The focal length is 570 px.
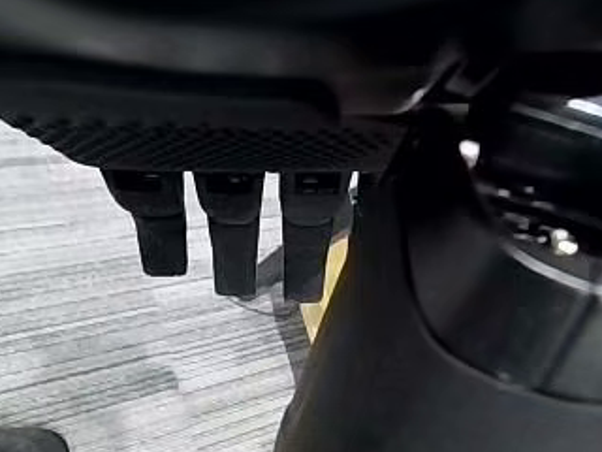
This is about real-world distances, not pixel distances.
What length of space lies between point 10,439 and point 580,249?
54.8 cm

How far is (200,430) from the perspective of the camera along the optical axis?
0.577 meters

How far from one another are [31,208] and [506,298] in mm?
578

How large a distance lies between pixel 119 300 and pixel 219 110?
54.5 centimetres

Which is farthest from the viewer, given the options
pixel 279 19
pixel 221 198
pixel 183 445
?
pixel 183 445

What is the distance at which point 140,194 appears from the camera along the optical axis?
0.134m

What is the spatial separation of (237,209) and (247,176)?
0.060 ft

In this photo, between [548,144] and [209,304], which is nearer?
[548,144]

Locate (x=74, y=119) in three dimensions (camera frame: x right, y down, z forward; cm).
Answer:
(-2.7, -1.3, 6.9)

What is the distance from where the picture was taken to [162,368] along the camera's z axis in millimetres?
574

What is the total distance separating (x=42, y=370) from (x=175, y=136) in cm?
52.2

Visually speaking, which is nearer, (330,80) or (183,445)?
(330,80)

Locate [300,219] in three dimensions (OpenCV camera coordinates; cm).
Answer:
(0.0, -0.1, 15.0)

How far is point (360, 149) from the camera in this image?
0.077 m

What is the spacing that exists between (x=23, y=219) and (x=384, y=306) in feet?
1.850

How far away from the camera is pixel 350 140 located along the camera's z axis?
0.242 ft

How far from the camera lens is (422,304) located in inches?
2.26

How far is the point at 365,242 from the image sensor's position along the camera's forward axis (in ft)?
0.210

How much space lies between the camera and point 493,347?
5.4 centimetres

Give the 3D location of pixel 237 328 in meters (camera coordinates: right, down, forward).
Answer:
(-0.069, 0.114, 0.622)

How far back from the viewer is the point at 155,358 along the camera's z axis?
1.880ft

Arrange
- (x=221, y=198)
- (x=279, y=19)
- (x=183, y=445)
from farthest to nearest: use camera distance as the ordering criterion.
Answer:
1. (x=183, y=445)
2. (x=221, y=198)
3. (x=279, y=19)

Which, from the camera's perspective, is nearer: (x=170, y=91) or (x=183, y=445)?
(x=170, y=91)
